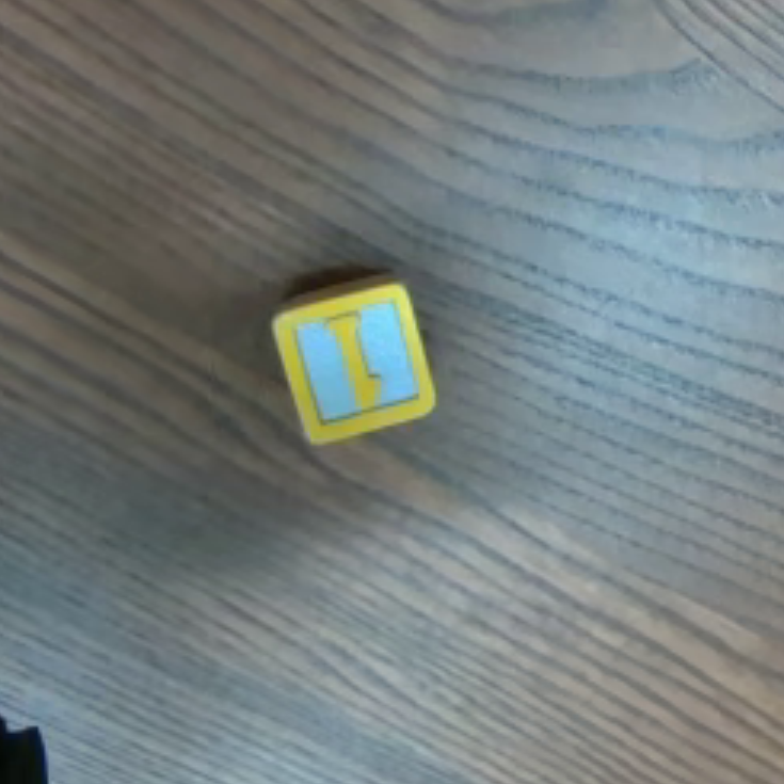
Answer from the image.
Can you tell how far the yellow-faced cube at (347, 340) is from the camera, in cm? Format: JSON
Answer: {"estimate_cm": 22.4}
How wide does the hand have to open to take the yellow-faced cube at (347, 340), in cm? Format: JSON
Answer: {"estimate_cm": 2.9}
